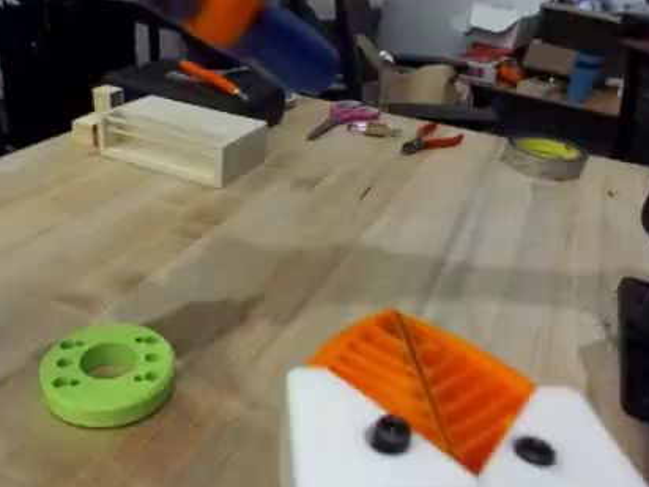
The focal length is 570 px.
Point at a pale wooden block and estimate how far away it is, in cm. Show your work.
Position in the image: (174, 139)
Opposite edges: (103, 123), (263, 160)
Apparent span = √((263 - 103)² + (160 - 123)²) = 164 px
Physical span ≈ 21.0 cm
Distance from the camera = focal length · physical span / apparent span = 570 · 21.0 / 164 = 73.0 cm
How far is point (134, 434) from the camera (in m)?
0.360
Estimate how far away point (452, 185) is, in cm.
72.9
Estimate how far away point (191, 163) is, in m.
0.689
